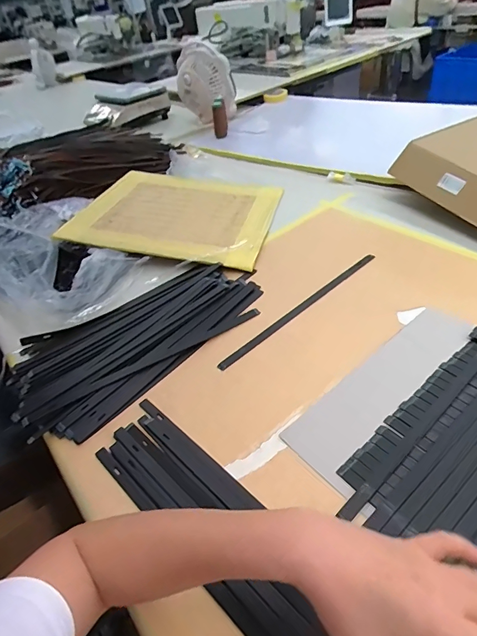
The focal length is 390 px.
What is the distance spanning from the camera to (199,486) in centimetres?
45.3

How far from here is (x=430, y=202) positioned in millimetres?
907

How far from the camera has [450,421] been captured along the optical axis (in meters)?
0.49

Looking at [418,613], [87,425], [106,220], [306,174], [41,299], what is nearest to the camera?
[418,613]

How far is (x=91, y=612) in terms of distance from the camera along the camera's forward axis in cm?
33.1

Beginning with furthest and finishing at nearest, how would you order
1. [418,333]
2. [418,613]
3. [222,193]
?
[222,193] > [418,333] > [418,613]

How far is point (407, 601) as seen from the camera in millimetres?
234

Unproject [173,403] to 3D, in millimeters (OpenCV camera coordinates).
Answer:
(-95, 126, 565)

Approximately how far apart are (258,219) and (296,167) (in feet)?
1.26

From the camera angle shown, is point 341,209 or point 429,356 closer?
point 429,356

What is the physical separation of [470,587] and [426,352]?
377 mm

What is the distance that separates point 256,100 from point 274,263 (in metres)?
1.56

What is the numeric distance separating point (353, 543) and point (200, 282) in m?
0.57

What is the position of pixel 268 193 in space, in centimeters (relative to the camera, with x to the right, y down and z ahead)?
(8.3, -34.0, 104.9)

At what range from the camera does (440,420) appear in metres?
0.50

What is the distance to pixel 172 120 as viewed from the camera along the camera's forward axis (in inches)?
91.11

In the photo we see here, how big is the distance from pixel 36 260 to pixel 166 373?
0.47 metres

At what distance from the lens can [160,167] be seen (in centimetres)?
135.7

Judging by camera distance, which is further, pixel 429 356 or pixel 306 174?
pixel 306 174

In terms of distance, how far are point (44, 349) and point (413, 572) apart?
2.004 feet

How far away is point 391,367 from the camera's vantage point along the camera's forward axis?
57.6cm

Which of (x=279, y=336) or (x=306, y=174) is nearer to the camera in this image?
(x=279, y=336)

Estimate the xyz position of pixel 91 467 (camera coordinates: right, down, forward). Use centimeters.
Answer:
(-19.2, 19.5, 50.3)
